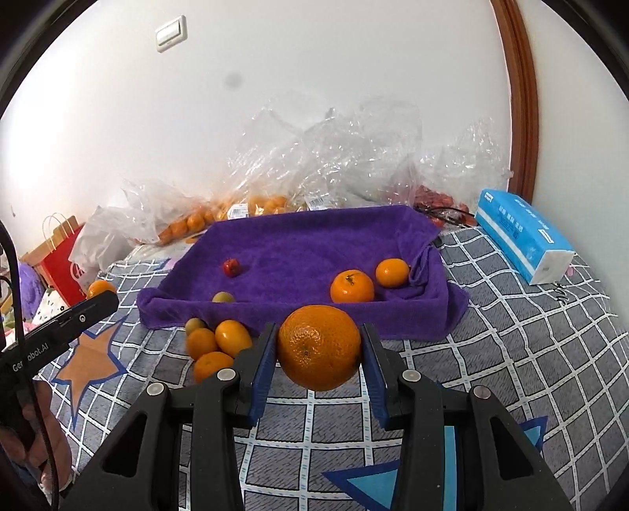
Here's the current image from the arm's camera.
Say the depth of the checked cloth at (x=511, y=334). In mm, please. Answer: 168 millimeters
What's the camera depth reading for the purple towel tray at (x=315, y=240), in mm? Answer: 357 millimeters
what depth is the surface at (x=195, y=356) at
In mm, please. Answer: 199 millimeters
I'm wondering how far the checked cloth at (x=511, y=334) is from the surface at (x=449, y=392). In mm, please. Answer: 168 millimeters
